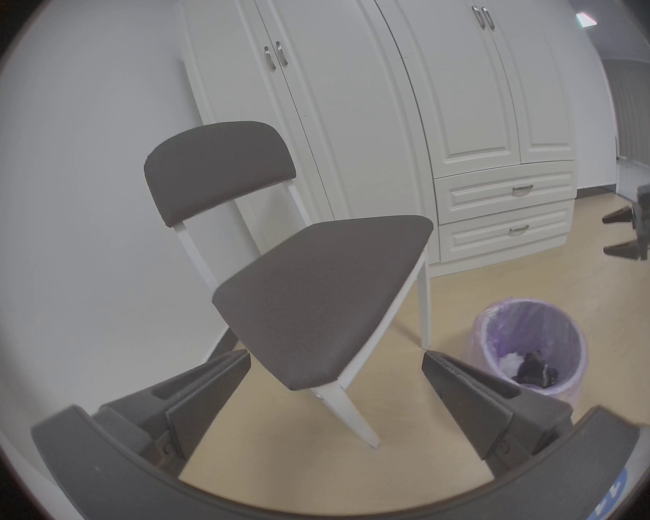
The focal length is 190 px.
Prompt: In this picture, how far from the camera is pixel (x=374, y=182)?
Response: Approx. 0.651 m.

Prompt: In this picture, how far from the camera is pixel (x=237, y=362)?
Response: Approx. 0.081 m.

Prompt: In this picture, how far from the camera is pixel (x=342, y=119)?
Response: Approx. 0.559 m.

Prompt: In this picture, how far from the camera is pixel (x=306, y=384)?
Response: Approx. 0.153 m.

